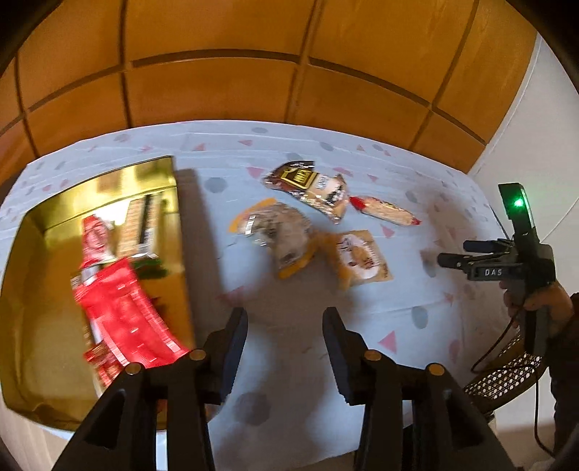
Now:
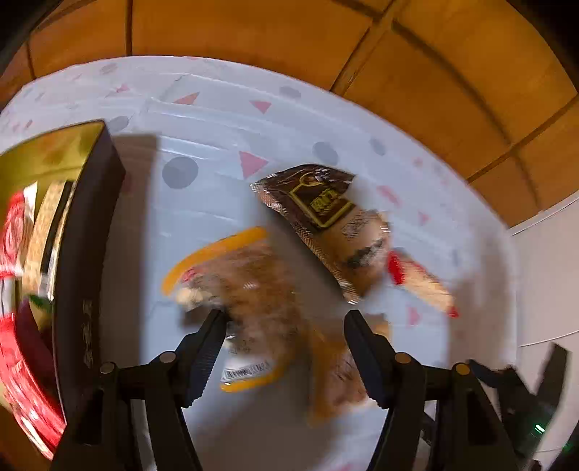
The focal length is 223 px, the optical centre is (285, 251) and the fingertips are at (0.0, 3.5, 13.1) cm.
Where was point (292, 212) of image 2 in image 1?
[286, 186]
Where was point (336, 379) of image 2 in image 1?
[344, 252]
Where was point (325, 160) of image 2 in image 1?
[295, 159]
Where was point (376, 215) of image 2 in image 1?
[334, 176]
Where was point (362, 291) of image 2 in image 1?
[340, 215]
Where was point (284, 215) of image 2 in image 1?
[282, 189]
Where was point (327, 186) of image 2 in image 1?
[300, 169]
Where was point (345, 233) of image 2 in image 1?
[317, 187]
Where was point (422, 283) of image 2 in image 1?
[380, 206]
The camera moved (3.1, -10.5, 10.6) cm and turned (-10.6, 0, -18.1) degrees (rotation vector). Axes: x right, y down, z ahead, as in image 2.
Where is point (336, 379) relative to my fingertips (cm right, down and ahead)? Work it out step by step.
Same point in image 1: (344, 252)
Lens distortion: too large to triangulate
Estimated depth ≈ 12.5 cm
Right of the camera ≈ 3.3 cm
Down from the camera ≈ 8.3 cm
Offset = (right, down, depth) - fingertips = (3.3, 8.3, 12.5) - (0.0, 3.5, 13.1) = (3.3, 4.8, -0.6) cm
Between the fingers? no
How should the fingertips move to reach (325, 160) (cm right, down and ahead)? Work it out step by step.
Same point in image 1: (295, 159)
Lens distortion: small
Corrected for the turn = (295, 159) rotated by (10.6, 0, 18.1) degrees = (334, 116)
Shift in y = 116 - 160 = -44 px
Pixels from centre = 116 - 251 = -135 px
Depth = (focal length × move down - pixels from centre × move ahead) / shift = (223 × (-10.5) - (-135) × 10.6) / (-44) = (-2341.5 - (-1431)) / (-44) = -910.5 / (-44) = 20.7 cm
Right of the camera ≈ 4.0 cm
Down from the camera ≈ -9.1 cm
Offset = (right, down, depth) - fingertips = (4.0, -9.1, 20.7) - (0.0, 3.5, 13.1) = (4.0, -12.6, 7.6) cm
Between the fingers? no
